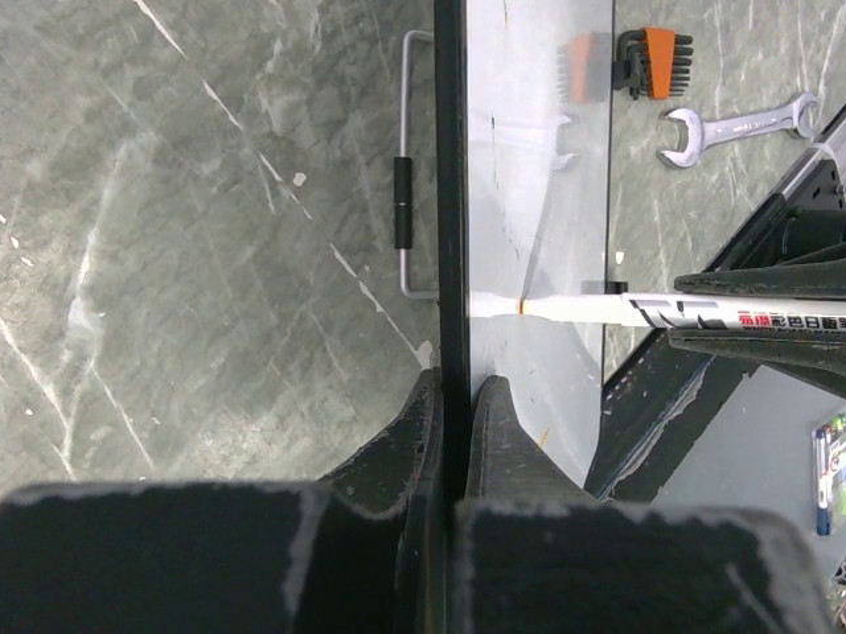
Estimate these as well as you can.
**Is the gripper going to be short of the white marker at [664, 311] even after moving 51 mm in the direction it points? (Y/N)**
N.

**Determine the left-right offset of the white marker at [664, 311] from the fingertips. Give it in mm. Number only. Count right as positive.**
+54

